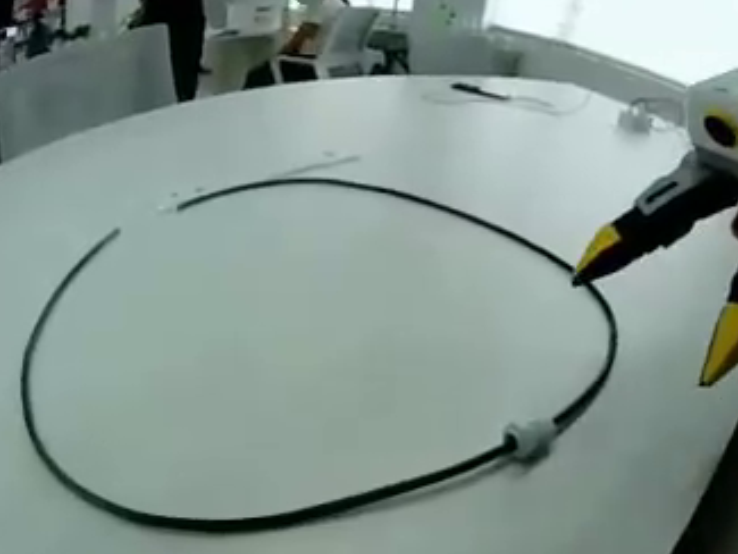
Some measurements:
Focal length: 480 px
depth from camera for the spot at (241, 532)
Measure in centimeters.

It's 21.6 cm away.

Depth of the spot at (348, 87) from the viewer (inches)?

Around 46.9 in.

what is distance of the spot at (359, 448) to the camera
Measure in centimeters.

That's 26.4 cm.

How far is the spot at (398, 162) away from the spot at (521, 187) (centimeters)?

17.7 cm

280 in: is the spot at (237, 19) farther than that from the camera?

No.

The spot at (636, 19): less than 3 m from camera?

Yes.

